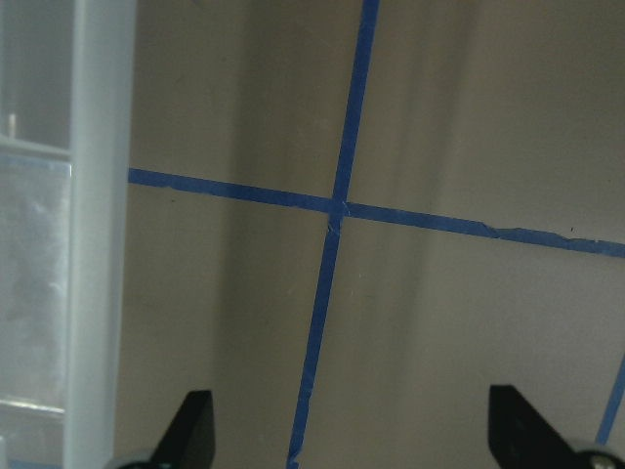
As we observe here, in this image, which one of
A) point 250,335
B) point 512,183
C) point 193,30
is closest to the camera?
point 193,30

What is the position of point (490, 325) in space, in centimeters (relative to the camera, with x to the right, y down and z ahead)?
(13.0, 6.8, 33.6)

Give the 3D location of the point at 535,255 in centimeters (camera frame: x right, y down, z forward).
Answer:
(15.8, 1.5, 32.5)

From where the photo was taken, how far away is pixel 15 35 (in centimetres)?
28.5

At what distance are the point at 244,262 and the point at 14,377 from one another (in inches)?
7.71

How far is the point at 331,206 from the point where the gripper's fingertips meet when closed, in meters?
0.173

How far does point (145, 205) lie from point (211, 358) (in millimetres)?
121

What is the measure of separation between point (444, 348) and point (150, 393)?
0.734ft

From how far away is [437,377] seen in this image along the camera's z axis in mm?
345

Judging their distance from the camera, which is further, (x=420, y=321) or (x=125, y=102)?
(x=420, y=321)

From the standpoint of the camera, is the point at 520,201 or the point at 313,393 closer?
the point at 520,201

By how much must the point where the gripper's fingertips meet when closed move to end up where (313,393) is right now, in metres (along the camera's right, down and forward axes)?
(-0.012, 0.063, 0.186)

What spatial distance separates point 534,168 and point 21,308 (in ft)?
1.229

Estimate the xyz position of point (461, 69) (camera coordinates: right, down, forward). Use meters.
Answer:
(0.096, -0.107, 0.296)

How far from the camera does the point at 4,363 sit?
0.335m

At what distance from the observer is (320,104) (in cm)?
29.9

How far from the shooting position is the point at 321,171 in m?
0.309

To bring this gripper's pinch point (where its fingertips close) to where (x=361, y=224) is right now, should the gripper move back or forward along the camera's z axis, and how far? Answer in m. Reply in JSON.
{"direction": "forward", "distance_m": 0.157}

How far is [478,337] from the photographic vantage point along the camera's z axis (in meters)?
0.338

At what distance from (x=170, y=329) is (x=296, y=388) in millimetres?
104

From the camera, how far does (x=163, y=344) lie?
33.4 centimetres

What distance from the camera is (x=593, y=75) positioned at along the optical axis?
0.978 ft

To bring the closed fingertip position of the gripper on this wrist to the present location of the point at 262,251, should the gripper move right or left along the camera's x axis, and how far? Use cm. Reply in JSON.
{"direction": "left", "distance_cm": 4.9}

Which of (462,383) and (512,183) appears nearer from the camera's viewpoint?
(512,183)

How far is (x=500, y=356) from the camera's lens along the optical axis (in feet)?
1.121

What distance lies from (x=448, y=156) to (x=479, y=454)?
9.34 inches

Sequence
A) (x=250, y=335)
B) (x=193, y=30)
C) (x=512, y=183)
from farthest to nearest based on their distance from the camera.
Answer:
(x=250, y=335)
(x=512, y=183)
(x=193, y=30)
